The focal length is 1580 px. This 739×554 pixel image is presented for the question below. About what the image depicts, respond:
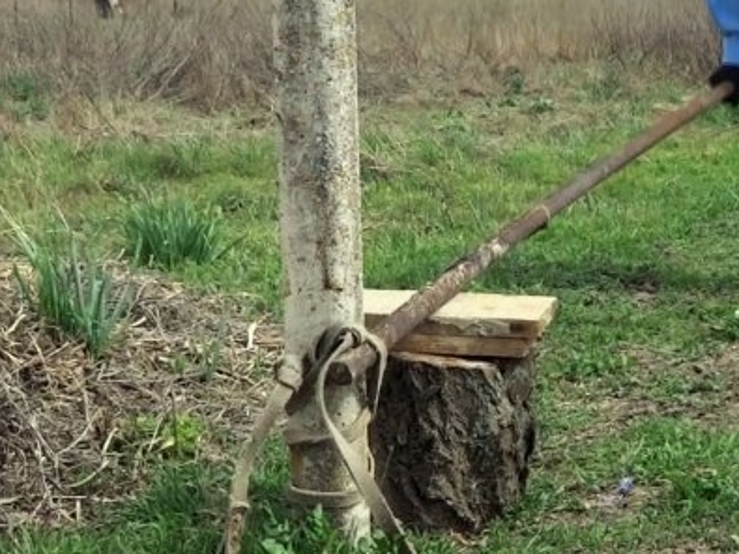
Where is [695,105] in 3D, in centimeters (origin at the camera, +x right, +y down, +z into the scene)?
(99, -52, 474)

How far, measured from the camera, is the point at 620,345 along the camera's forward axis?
4864mm

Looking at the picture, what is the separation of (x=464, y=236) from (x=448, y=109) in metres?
5.87

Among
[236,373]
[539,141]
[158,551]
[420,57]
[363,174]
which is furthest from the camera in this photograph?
[420,57]

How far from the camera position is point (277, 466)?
148 inches

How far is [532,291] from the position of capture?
5.65 meters

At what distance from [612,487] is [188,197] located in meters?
5.14

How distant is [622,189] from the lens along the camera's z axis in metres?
8.30

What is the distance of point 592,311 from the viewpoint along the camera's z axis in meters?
5.32

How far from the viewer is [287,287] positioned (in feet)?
10.0

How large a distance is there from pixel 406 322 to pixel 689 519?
0.76m

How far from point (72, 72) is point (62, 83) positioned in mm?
360

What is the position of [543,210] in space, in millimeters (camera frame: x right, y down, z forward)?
(423, -162, 3835)

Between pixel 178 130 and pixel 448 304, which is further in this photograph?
pixel 178 130

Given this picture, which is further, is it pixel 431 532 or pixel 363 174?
pixel 363 174

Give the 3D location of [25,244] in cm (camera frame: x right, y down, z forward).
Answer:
(-93, -9, 438)

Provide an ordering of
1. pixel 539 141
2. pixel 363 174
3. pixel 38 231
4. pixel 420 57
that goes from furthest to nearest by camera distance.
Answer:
pixel 420 57 > pixel 539 141 > pixel 363 174 > pixel 38 231

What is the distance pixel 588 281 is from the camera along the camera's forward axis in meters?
5.83

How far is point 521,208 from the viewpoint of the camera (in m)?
7.92

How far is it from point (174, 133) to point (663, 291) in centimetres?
576

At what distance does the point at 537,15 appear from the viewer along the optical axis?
17117 millimetres

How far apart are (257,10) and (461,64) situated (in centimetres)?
195

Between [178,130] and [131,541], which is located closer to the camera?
[131,541]
